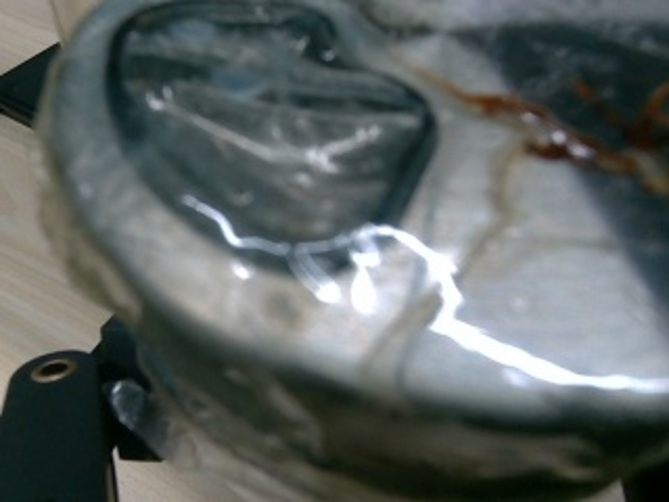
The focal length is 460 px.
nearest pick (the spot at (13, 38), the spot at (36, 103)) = The spot at (36, 103).
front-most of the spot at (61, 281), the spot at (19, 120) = The spot at (61, 281).
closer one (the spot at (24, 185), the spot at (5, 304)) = The spot at (5, 304).
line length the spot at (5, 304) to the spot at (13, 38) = 23.2 cm.
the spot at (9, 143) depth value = 24.7 cm.
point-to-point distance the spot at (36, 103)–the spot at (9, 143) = 2.7 cm.
